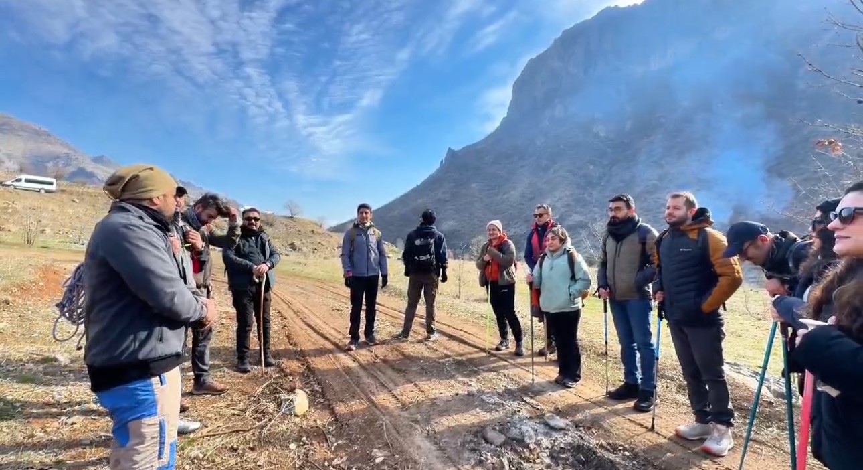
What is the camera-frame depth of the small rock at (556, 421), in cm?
404.7
